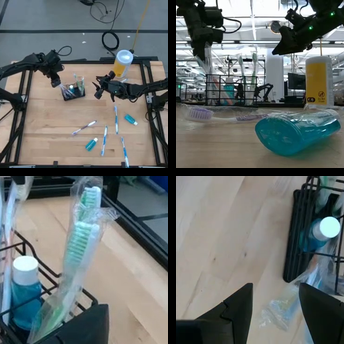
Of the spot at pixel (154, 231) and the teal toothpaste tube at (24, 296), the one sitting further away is the spot at pixel (154, 231).
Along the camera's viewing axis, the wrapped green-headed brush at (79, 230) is 150 millimetres out.
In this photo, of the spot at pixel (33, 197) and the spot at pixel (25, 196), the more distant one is the spot at pixel (33, 197).
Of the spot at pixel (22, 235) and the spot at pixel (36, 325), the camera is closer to the spot at pixel (36, 325).
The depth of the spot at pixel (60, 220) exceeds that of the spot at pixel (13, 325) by 219 millimetres.
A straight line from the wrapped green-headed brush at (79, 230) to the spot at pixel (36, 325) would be 95 millimetres long.
